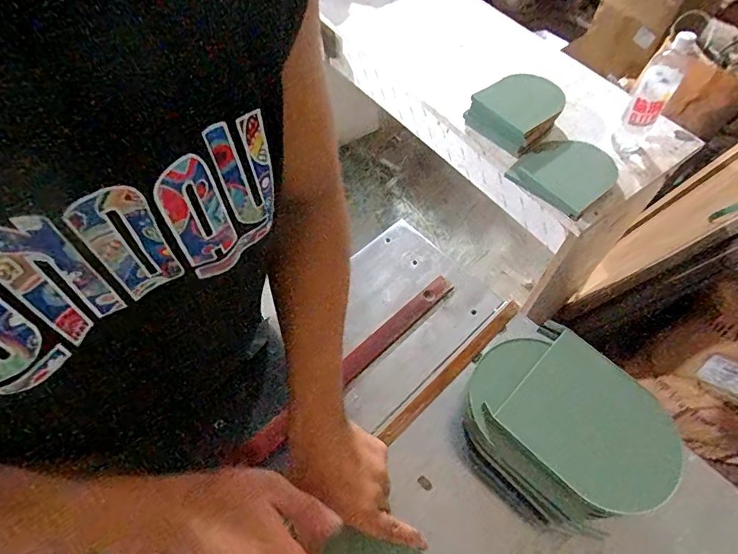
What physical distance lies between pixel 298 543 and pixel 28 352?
0.843 feet

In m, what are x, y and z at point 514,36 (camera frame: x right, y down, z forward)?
(0.402, -0.660, 1.163)

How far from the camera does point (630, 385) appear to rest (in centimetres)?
46.5

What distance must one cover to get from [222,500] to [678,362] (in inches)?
52.32

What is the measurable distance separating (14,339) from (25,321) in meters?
0.011

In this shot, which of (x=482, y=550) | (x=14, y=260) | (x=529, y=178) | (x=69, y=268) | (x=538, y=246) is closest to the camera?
(x=14, y=260)

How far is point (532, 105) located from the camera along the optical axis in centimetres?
87.3

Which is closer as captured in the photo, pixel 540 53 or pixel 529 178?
pixel 529 178

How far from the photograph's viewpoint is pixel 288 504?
0.394 m

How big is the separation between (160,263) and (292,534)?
0.841 ft

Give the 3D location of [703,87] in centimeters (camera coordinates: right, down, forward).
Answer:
(100.5, -56.9, 122.3)

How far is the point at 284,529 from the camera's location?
0.382 meters

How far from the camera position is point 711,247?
1.056 meters

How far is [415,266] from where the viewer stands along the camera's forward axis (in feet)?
2.227

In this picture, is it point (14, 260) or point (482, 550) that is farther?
point (482, 550)

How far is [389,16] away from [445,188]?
27.80 inches

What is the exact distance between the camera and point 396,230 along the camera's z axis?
0.713 metres

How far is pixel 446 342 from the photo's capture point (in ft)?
1.999

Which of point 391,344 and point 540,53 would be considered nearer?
point 391,344

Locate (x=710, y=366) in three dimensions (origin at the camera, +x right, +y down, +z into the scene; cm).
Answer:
(94.9, 24.7, 113.2)

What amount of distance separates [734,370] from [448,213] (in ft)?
3.635

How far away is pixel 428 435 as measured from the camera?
0.541m

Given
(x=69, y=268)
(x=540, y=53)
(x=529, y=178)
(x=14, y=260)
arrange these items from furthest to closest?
(x=540, y=53)
(x=529, y=178)
(x=69, y=268)
(x=14, y=260)
